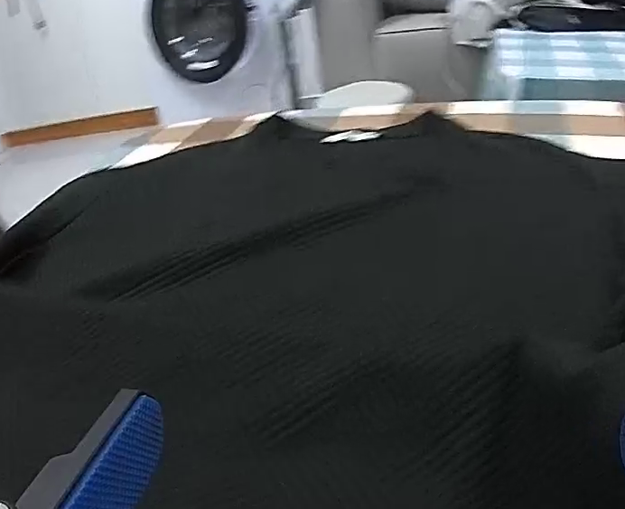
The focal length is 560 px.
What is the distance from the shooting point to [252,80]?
202.8 cm

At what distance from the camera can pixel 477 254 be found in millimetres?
316

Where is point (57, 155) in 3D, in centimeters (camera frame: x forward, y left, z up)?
(250.7, 128.9, 48.0)

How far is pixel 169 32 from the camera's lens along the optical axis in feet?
6.589

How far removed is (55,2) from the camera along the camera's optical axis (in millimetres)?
2150

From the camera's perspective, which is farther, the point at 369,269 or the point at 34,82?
the point at 34,82

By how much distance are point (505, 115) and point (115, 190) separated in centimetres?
40.2

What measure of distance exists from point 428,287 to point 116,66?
2301mm

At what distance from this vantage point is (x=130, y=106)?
90.91 inches

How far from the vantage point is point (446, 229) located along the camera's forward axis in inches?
13.72

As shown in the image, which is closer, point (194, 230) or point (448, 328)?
point (448, 328)

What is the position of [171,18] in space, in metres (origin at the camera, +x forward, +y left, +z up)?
(1.992, 0.584, 0.923)

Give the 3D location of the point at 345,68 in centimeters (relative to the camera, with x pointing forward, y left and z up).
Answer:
(172.2, -9.9, 60.7)

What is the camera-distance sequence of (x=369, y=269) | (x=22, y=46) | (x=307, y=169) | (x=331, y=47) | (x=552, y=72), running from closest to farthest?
(x=369, y=269) < (x=307, y=169) < (x=552, y=72) < (x=331, y=47) < (x=22, y=46)

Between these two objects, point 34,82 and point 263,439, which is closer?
point 263,439

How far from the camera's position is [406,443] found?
0.209 m

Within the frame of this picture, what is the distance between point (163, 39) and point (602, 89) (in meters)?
1.656

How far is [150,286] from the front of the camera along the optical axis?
1.143ft

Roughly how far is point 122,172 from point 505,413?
0.436 metres

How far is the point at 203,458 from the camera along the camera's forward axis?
222 millimetres

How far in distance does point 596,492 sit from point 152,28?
7.128ft

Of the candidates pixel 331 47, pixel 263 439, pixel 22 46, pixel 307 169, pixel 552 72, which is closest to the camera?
pixel 263 439

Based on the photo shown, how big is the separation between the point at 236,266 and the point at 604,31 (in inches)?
54.59
